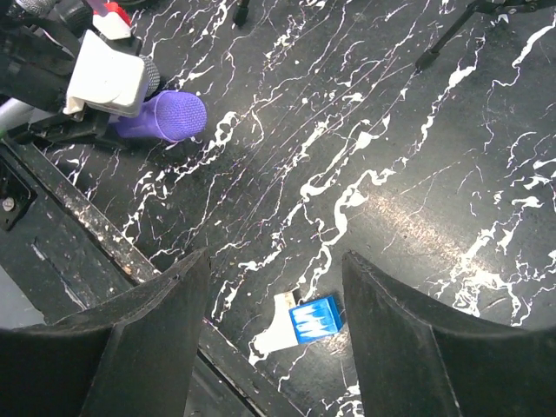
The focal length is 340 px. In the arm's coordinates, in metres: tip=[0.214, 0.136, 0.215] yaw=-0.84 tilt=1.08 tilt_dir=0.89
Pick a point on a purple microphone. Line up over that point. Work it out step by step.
Purple microphone: at (172, 116)
Going straight down, the gripper lands at: (335, 268)
Gap right in the picture ≈ -0.140 m
Gap up in the picture ≈ 0.142 m
Picture right, in the arm's axes = (cos(yaw), sin(yaw)) = (cos(-0.84), sin(-0.84)) = (0.667, -0.745)
Picture up, in the arm's axes = (-sin(yaw), cos(yaw)) = (0.745, 0.667)
Move = gap right × picture right + gap up × picture up = -0.140 × (0.667, -0.745) + 0.142 × (0.745, 0.667) = (0.012, 0.199) m
Goal = tip + move = (0.214, 0.136) + (0.012, 0.199) = (0.226, 0.335) m
Distance to move = √(0.012² + 0.199²) = 0.199 m
Lined up before the move (within 0.02 m)? 0.199 ≥ 0.02, so no
